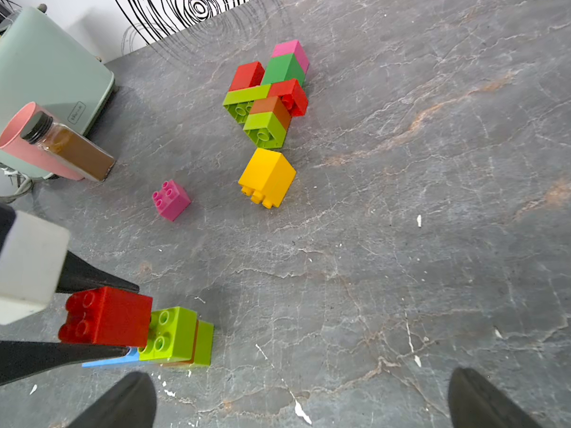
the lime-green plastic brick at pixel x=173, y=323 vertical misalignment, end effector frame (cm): down by 8.3
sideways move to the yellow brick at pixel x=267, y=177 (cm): left by 3.2
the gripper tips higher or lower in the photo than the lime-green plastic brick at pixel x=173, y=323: lower
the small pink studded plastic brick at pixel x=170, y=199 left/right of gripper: left
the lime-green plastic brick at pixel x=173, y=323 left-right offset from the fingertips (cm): left by 9.2
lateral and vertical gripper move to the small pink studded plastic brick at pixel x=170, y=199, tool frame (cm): left by 15.0; down by 6.6
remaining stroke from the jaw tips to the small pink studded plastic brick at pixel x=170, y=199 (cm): 25.9
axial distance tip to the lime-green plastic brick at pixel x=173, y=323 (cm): 10.3
